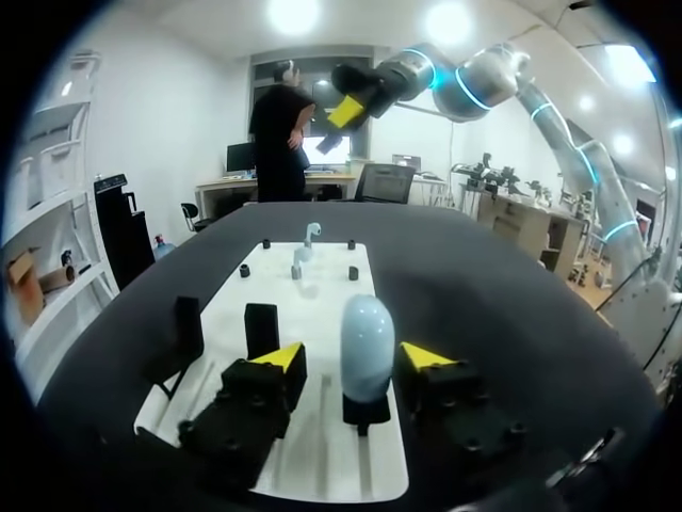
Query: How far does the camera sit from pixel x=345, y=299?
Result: 20.2 cm
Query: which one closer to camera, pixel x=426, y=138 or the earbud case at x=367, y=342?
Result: the earbud case at x=367, y=342
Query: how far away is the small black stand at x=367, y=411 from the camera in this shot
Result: 8.2 cm
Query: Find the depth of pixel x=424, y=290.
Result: 22.4 cm
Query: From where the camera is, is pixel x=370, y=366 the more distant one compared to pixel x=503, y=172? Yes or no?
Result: no
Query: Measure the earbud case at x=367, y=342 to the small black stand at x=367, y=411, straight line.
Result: 3.3 cm
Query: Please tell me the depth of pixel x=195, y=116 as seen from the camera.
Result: 155.5 cm
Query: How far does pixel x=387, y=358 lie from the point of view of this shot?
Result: 8.7 cm
